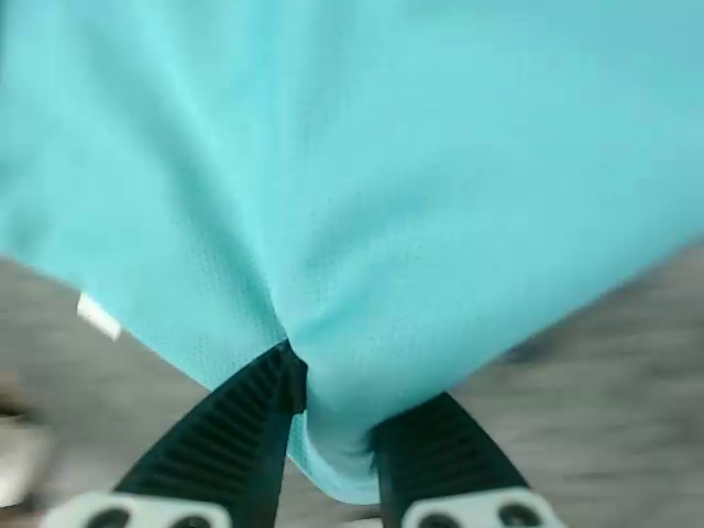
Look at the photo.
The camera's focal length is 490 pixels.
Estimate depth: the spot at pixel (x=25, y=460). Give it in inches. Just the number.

8.9

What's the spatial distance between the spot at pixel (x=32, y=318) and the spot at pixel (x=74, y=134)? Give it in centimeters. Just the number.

8.5

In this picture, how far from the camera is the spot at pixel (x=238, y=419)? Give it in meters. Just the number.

0.096

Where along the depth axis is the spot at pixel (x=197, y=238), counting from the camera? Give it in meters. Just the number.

0.140

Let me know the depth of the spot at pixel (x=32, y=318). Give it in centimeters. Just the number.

18.6

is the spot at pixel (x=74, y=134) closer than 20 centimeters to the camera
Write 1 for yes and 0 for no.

1

